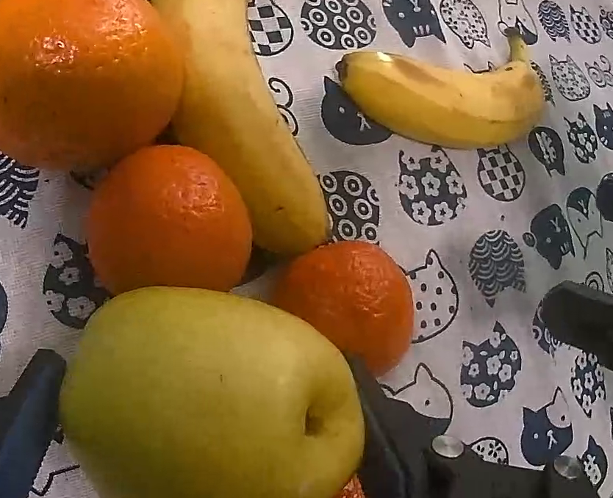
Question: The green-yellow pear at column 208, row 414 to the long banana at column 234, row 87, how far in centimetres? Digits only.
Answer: 10.2

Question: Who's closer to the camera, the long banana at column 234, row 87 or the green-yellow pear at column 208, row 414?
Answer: green-yellow pear

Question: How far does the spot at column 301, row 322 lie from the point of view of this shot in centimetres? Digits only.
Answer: 9.3

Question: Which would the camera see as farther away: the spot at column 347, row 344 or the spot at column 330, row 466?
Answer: spot at column 347, row 344

